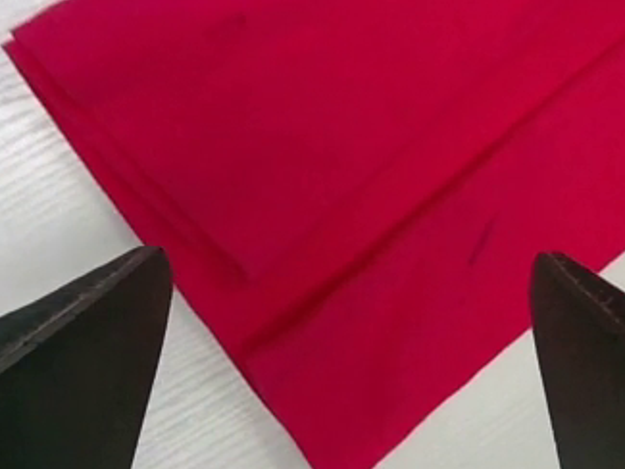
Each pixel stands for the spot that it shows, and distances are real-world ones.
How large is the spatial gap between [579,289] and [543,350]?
2.6 cm

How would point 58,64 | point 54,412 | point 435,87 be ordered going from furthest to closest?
point 435,87 → point 58,64 → point 54,412

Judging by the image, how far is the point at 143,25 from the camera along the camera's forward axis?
11.67 inches

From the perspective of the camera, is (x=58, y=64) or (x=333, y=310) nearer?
(x=58, y=64)

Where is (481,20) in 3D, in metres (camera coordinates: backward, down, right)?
(-0.320, -0.094, 0.075)

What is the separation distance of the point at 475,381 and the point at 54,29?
0.233 meters

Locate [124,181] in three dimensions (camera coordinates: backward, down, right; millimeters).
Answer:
(-304, -21, -74)

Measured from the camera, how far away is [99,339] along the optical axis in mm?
119

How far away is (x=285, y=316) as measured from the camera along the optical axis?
0.320m

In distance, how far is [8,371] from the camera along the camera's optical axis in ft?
0.297

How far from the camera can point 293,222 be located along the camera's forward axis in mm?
315

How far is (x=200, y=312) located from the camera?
0.314 meters

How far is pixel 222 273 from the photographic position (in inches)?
12.32

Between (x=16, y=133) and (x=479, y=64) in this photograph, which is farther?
(x=479, y=64)

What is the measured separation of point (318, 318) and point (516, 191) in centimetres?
10.5

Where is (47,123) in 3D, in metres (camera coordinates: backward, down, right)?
(-0.299, -0.043, -0.103)

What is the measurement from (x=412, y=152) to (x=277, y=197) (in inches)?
2.41

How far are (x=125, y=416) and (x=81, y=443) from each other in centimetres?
2.0

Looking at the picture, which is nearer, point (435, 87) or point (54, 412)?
point (54, 412)

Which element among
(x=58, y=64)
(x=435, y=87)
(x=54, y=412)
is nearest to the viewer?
(x=54, y=412)

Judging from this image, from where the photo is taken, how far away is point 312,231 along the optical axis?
317 millimetres

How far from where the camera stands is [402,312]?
328 mm

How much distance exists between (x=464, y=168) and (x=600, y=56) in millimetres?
86
